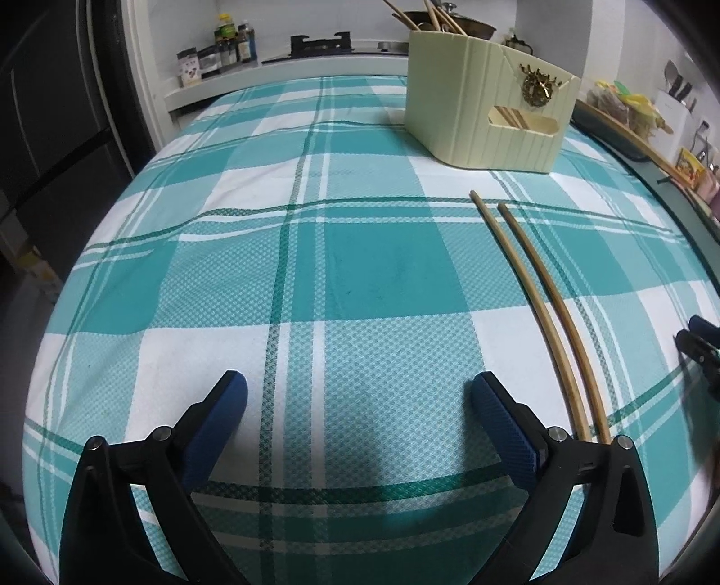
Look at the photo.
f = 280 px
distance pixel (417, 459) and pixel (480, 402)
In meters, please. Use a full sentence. As the crow flies, pixel (417, 459) to pixel (480, 402) is 0.034 meters.
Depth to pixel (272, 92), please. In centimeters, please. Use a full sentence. Pixel (272, 92) sits 43.7 centimeters from the camera.
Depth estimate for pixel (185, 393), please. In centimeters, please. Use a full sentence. Measured from the camera, pixel (185, 393) is 10.7 centimeters away.
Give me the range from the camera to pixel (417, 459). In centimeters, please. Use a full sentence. The estimated depth of pixel (417, 459) from the camera is 9.4 centimeters.
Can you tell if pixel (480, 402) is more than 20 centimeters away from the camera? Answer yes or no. No.
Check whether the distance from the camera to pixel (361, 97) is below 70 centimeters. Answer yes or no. Yes.
